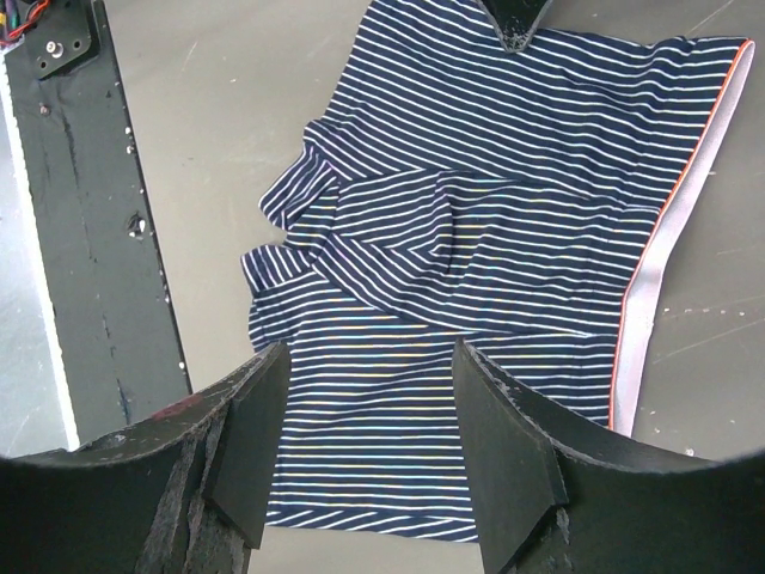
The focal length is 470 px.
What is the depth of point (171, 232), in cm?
37.2
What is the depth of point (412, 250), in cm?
29.9
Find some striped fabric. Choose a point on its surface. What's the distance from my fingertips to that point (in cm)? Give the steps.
Where the fingertips would meet: at (370, 354), depth ~ 14.9 cm
Striped fabric: at (473, 194), depth ~ 29.4 cm
Forward = object depth - fingertip depth = 29.4 - 14.9 = 14.5 cm
Right of the fingertips ~ 6.1 cm
Down from the fingertips ~ -8.1 cm
Total distance = sqrt(forward**2 + right**2 + down**2) = sqrt(14.5**2 + 6.1**2 + (-8.1)**2) = 17.7 cm
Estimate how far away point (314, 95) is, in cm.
33.9
